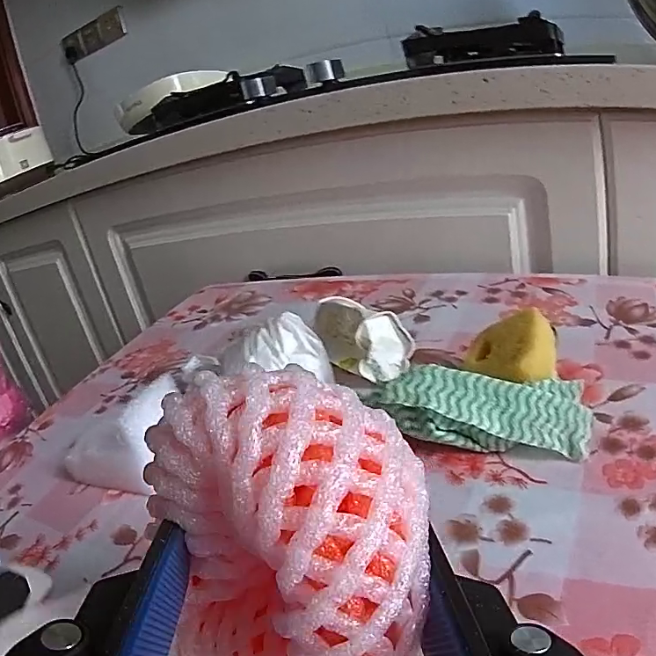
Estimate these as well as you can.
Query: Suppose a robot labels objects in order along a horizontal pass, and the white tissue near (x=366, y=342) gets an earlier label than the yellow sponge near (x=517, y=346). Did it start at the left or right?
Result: Left.
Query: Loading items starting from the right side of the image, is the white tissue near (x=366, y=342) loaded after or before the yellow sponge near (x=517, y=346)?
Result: After.
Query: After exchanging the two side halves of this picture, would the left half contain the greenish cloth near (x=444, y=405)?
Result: Yes.
